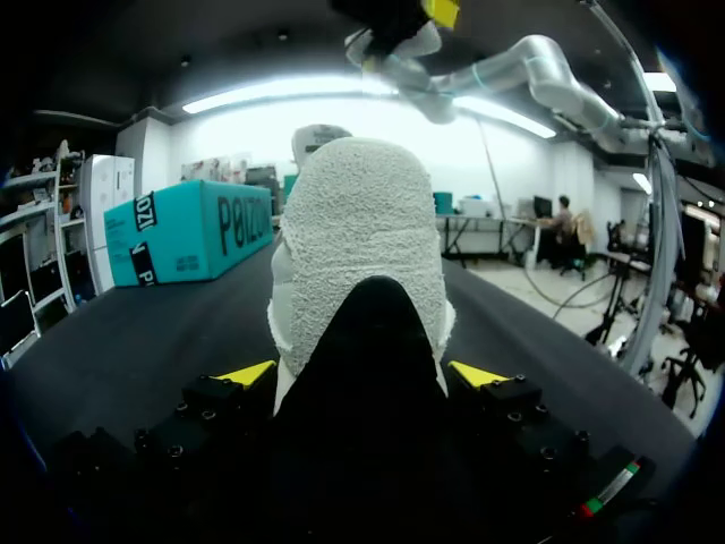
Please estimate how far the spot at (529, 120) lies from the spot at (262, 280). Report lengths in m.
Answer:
Around 4.327 m.
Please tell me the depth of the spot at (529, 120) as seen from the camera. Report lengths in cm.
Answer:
Its depth is about 248.7 cm.
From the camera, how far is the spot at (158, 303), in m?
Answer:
About 0.231 m.
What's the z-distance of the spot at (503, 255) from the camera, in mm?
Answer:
3528 mm, roughly.
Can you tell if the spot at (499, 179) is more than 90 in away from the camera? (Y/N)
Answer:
Y
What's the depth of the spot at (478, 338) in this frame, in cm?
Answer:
The camera is 16.9 cm from the spot at (478, 338).
